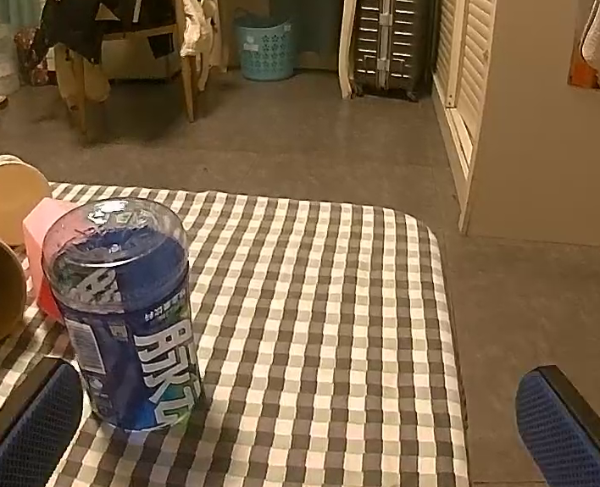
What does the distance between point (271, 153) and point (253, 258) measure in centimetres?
148.4

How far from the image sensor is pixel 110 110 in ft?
7.342

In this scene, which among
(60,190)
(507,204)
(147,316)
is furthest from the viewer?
(507,204)

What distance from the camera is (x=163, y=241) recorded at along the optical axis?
23.2 centimetres

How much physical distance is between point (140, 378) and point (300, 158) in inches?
63.17

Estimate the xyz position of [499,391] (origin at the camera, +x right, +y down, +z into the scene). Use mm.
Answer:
(386, 292, 939)

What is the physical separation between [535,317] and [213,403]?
1018 mm

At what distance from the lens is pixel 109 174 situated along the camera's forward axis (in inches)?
66.59

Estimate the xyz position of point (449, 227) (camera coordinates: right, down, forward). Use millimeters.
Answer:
(420, -43, 1429)

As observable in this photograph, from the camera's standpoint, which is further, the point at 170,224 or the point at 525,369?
the point at 525,369

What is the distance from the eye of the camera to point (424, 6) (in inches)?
82.93

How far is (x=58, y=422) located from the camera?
0.093 metres

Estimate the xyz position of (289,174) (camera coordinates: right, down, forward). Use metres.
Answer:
(-0.035, -0.226, 1.699)

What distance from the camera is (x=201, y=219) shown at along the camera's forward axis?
44.7 cm

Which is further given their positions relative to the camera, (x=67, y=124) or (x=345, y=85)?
(x=345, y=85)

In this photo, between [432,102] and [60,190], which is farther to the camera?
[432,102]

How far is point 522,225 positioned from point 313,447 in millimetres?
1250

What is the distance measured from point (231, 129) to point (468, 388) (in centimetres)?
143.9

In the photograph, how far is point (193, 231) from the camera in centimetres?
42.9

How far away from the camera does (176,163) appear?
1.771m

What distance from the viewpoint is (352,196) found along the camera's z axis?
1.587 metres

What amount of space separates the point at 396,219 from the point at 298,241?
0.093m

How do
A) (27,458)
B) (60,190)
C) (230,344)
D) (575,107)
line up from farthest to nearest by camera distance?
(575,107), (60,190), (230,344), (27,458)
